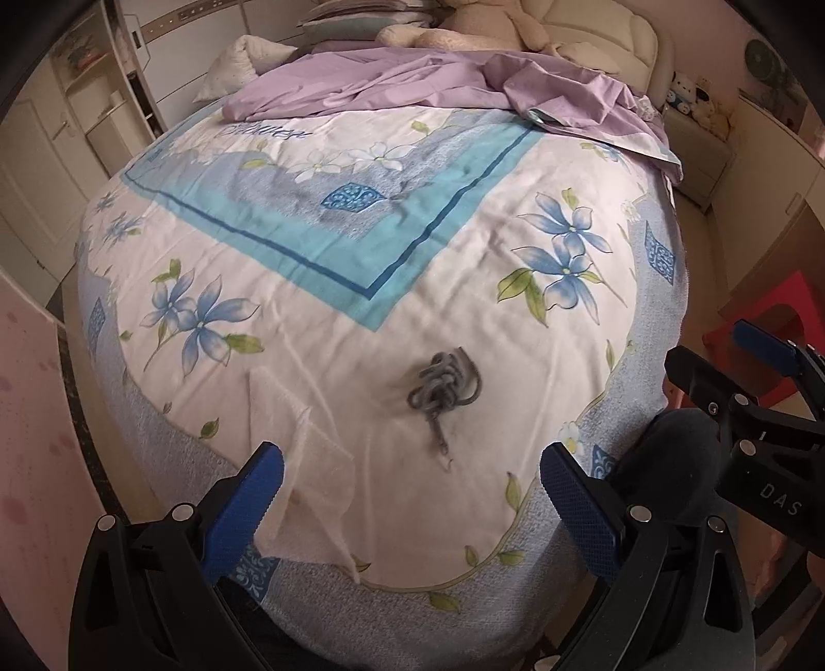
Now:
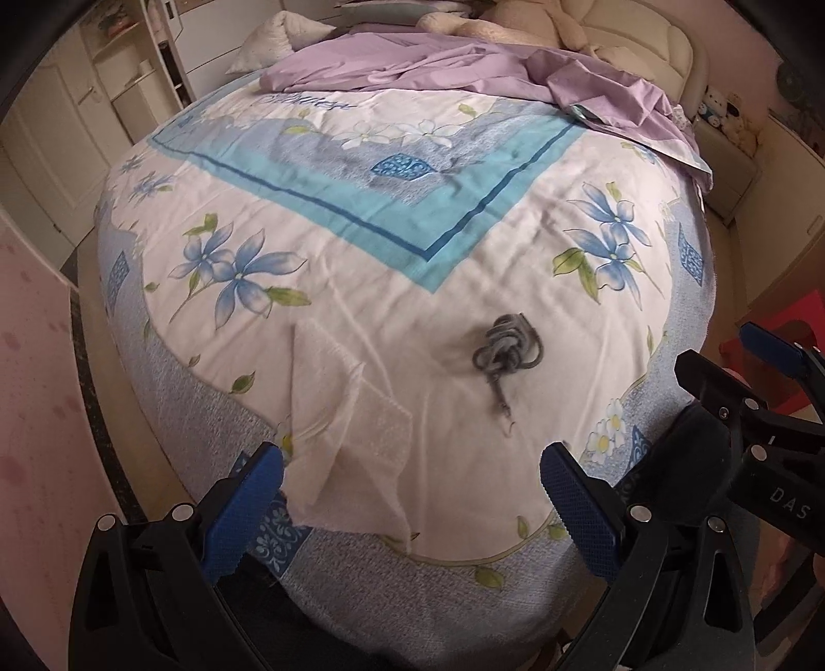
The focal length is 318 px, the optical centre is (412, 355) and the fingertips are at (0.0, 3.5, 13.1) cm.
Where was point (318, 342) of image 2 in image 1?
[269, 390]
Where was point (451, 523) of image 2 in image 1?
[401, 553]
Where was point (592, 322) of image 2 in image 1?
[539, 347]
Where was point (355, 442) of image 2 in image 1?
[305, 483]
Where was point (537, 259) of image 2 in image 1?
[481, 285]
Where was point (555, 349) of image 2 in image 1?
[496, 381]
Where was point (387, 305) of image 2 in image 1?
[332, 348]
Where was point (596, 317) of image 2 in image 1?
[544, 340]
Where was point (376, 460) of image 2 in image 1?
[323, 500]
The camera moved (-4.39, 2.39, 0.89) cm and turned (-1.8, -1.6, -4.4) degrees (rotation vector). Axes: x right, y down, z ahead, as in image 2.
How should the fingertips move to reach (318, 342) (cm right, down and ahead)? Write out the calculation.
Match in image 1: (269, 390)
Lens distortion: too large to triangulate
Depth by eye: about 26.4 cm
Right of the camera: about -8.0 cm
Down from the camera: about -1.1 cm
From the fingertips = (right, down, depth) - fingertips = (-8.0, -1.1, 26.4) - (0.0, 3.5, 13.1) = (-8.0, -4.6, 13.3) cm
Between the fingers? no
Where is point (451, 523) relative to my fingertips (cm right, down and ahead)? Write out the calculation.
Match in image 1: (401, 553)
Lens distortion: too large to triangulate
Depth by eye: about 20.7 cm
Right of the camera: about 2.9 cm
Down from the camera: about 12.2 cm
From the fingertips = (right, down, depth) - fingertips = (2.9, 12.2, 20.7) - (0.0, 3.5, 13.1) = (2.9, 8.7, 7.6) cm
Between the fingers? no
